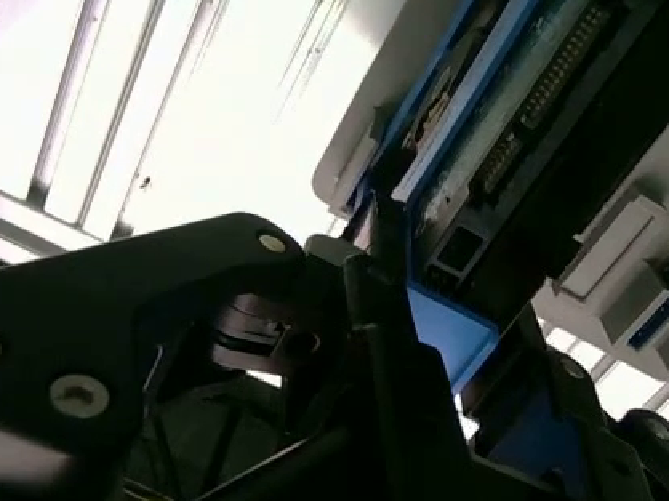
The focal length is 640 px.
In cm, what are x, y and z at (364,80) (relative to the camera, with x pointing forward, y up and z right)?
(26.1, 6.8, 1.2)

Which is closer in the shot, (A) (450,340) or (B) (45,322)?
(B) (45,322)

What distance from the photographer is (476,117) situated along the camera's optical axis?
0.426 ft

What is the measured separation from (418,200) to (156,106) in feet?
0.571

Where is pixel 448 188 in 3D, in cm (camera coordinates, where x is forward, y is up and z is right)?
(12.6, 1.2, 2.3)

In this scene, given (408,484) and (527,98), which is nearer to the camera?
(408,484)

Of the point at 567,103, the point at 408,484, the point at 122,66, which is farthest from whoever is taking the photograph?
the point at 122,66

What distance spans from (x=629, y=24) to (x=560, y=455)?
0.068m

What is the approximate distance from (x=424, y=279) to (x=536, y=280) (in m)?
0.021

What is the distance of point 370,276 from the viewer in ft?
0.371

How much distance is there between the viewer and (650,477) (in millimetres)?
102

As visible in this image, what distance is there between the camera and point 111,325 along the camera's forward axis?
0.255ft

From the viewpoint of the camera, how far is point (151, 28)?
0.874 feet

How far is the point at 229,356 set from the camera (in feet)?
0.348

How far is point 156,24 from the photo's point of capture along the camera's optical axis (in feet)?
0.873

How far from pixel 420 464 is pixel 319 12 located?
218 millimetres

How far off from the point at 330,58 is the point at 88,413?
0.720 ft

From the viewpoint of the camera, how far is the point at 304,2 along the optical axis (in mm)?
255

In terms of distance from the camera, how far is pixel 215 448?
1288 mm

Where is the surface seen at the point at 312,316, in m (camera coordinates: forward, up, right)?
(0.109, -0.011, -0.004)

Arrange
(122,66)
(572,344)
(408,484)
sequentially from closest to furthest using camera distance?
1. (408,484)
2. (122,66)
3. (572,344)

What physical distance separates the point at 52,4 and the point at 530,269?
9.18 inches
